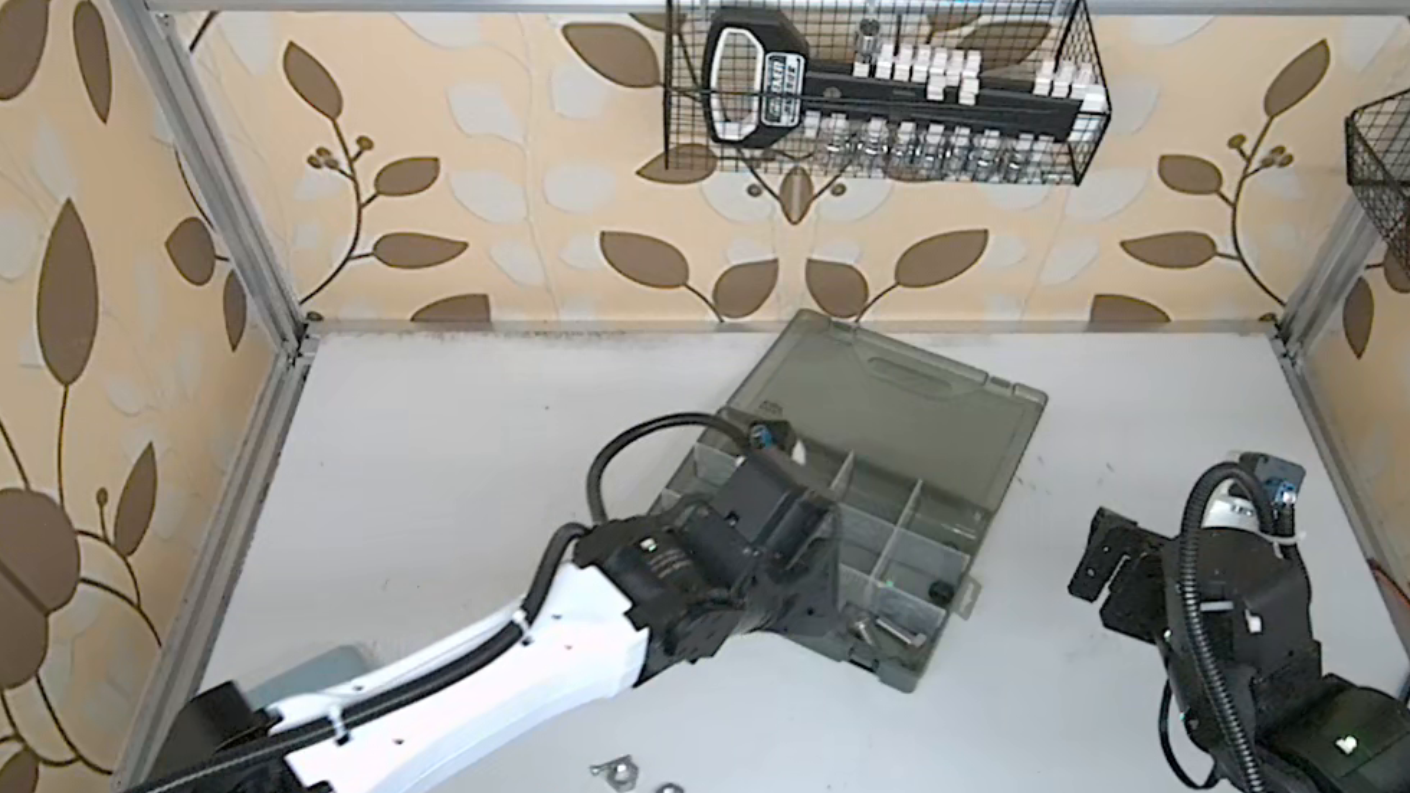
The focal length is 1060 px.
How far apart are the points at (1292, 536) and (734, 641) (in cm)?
33.4
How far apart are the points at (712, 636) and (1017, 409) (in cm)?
67.1
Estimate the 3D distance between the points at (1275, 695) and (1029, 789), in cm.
36.4
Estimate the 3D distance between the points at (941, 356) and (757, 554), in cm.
65.4
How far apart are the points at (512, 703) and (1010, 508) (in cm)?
69.9
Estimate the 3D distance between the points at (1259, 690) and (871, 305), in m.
0.754
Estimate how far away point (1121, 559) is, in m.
0.700
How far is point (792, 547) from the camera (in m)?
0.627
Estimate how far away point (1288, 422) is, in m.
1.153
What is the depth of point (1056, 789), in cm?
89.6
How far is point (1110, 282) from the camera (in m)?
1.215
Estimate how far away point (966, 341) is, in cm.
121.1
